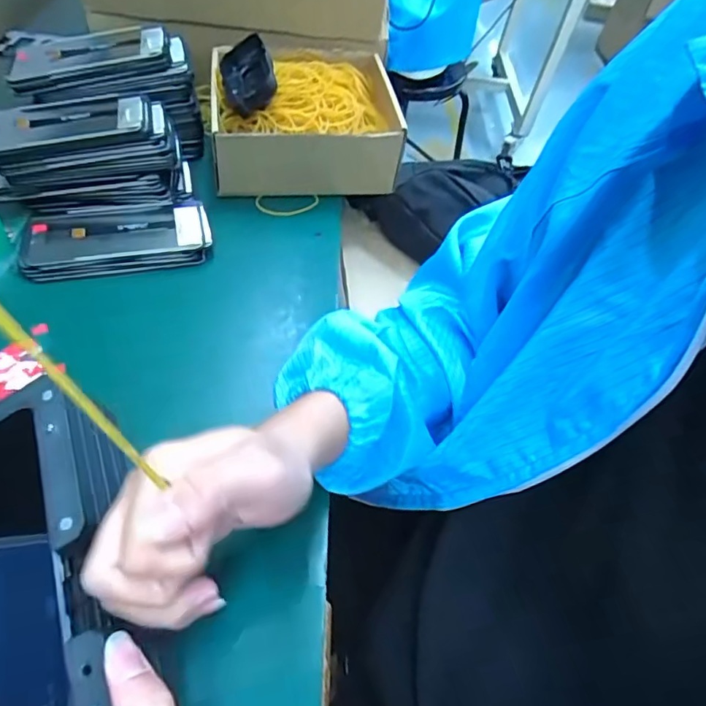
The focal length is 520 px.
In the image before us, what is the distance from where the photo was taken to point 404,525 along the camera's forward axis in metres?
0.394

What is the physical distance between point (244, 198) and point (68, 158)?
17.4cm

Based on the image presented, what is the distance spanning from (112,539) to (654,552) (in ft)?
0.735

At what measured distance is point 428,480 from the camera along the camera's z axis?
347 mm

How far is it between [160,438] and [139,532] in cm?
18.7

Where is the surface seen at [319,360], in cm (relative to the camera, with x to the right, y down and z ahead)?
(-2.4, 0.5, 33.0)

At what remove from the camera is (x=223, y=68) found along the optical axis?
572 mm

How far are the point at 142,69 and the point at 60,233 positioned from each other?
0.622ft

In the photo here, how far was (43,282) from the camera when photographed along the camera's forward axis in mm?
435

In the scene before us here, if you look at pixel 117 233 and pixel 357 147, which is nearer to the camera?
pixel 117 233

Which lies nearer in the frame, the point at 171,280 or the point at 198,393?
the point at 198,393

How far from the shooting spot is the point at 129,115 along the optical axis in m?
0.474

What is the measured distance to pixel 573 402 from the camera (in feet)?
0.853

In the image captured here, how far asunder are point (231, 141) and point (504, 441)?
377mm

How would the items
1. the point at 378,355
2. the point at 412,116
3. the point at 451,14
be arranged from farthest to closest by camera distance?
the point at 412,116 → the point at 451,14 → the point at 378,355

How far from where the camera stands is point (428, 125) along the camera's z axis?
2140 mm

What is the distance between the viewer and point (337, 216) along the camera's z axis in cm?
54.8

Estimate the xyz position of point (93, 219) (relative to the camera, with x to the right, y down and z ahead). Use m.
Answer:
(-0.262, -0.134, 0.497)

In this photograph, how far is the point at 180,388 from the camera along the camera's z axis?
404mm

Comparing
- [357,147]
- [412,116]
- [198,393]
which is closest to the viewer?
[198,393]

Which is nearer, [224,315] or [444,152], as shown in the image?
[224,315]

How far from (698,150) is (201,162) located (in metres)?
0.484

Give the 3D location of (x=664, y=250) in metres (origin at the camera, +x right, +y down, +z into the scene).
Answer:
(0.134, -0.044, 0.248)
